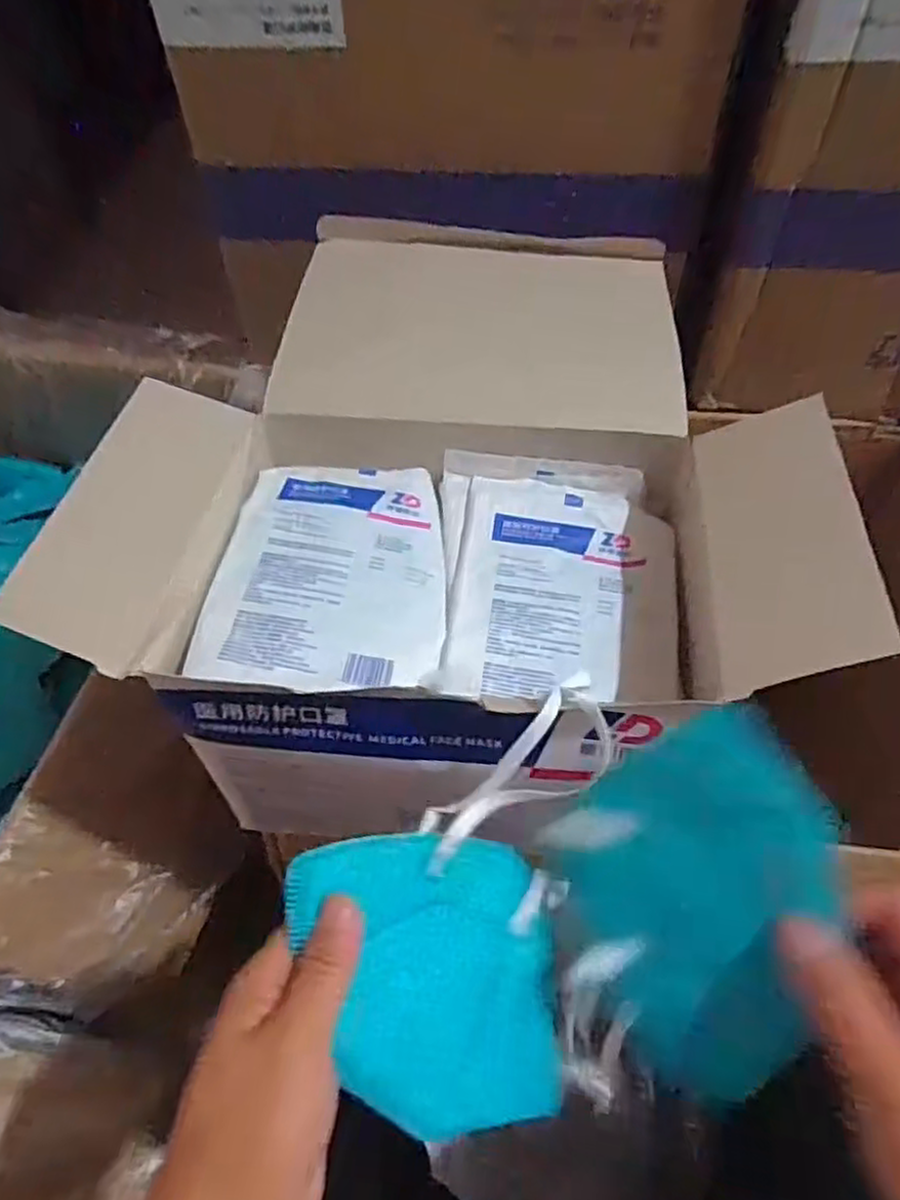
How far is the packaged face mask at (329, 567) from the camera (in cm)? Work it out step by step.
Edges: (193, 630), (445, 630)
True span ≈ 14.2 cm
Span in pixels = 445 − 193 = 252 px
Focal length ≈ 740 px
Depth = focal length × true span ÷ span in pixels = 740 × 14.2 ÷ 252 = 41.7 cm
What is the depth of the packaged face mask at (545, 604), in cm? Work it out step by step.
Edges: (448, 592), (676, 592)
True span ≈ 13.2 cm
Span in pixels = 676 − 448 = 228 px
Depth = focal length × true span ÷ span in pixels = 740 × 13.2 ÷ 228 = 42.8 cm
